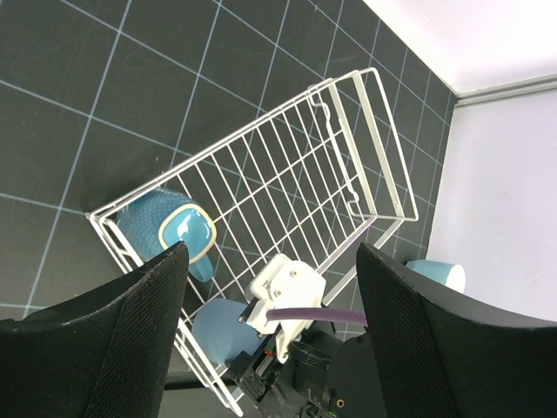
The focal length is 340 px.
Seen from the camera, the blue mug at column 169, row 232 lies at a depth of 295 mm.
Of the surface at column 93, row 165 and the surface at column 542, row 311, the one with the larger depth is the surface at column 542, row 311.
The distance from the camera to the surface at column 529, row 279 is 723 mm.
Between the surface at column 83, row 143 and the surface at column 126, row 342, the one that lies farther from the camera is the surface at column 83, row 143.
